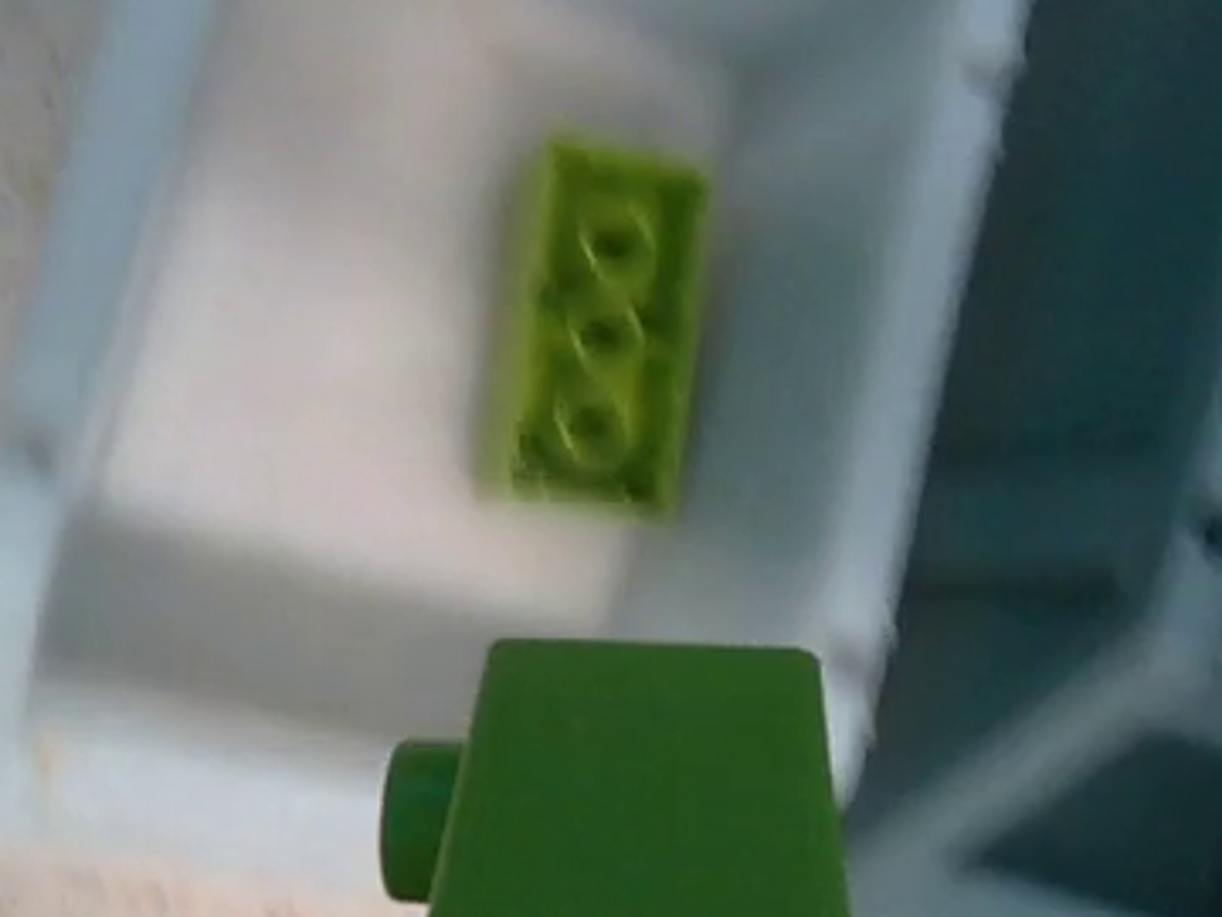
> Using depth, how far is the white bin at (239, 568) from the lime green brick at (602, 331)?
roughly 7.7 cm
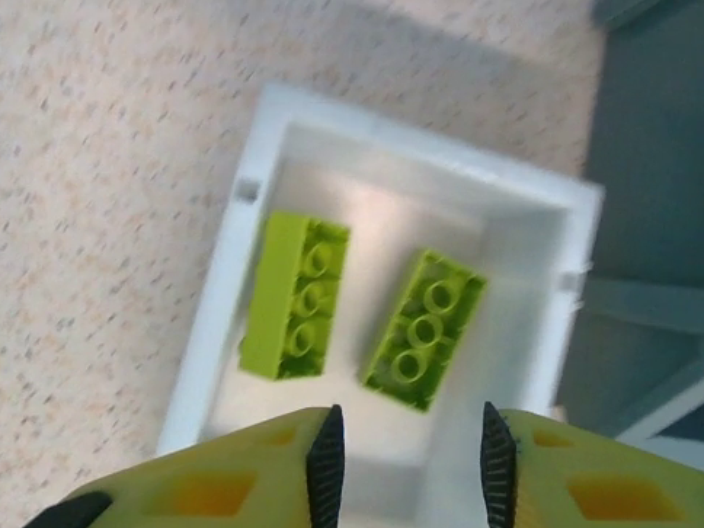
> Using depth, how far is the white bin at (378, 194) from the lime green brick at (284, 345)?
roughly 8.0 cm
